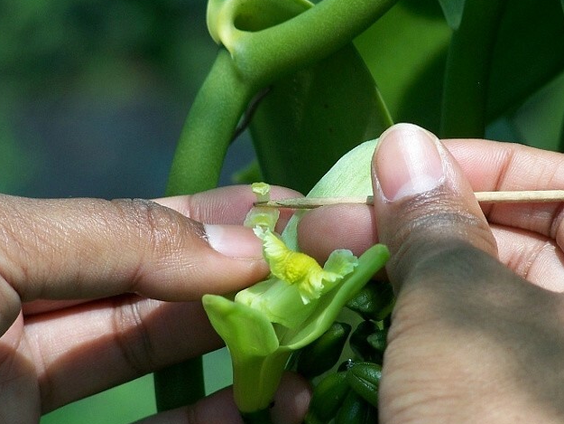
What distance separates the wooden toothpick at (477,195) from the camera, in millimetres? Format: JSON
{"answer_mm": 259}
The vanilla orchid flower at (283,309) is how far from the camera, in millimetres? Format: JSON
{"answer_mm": 247}
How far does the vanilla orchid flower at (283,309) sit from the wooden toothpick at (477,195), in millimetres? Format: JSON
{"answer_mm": 44}
